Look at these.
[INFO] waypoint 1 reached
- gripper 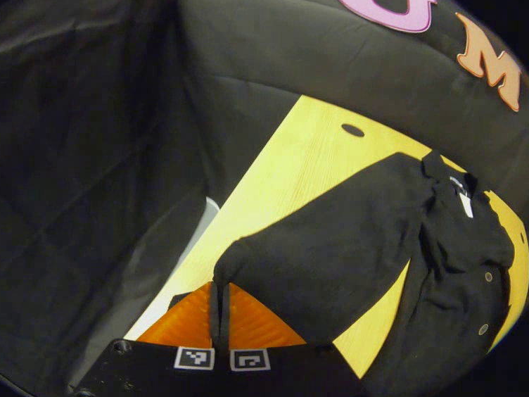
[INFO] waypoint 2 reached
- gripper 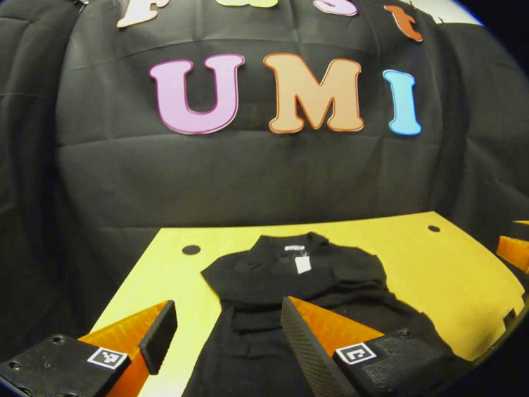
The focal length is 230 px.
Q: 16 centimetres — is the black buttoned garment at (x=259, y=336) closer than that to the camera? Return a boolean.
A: false
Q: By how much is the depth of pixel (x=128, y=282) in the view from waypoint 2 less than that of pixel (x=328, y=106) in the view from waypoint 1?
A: 12.3 centimetres
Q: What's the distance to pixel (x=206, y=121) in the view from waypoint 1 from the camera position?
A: 71.7 centimetres
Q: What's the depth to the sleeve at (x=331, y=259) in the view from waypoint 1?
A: 19.2 centimetres
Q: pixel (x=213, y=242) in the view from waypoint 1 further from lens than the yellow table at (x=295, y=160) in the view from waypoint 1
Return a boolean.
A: false
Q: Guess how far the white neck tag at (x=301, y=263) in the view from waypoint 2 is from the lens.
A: 46.0 centimetres
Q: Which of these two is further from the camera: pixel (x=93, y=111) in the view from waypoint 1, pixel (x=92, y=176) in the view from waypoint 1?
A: pixel (x=92, y=176) in the view from waypoint 1
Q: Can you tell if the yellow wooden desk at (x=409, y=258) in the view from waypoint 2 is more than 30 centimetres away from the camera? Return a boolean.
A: true
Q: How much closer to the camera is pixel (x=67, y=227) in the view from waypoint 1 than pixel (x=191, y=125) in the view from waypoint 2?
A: 32.4 centimetres
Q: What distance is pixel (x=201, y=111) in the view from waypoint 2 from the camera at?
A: 62.3 centimetres
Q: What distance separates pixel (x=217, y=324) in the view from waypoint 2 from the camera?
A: 30.6 centimetres
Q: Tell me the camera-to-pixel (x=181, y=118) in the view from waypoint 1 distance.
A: 63.4 centimetres
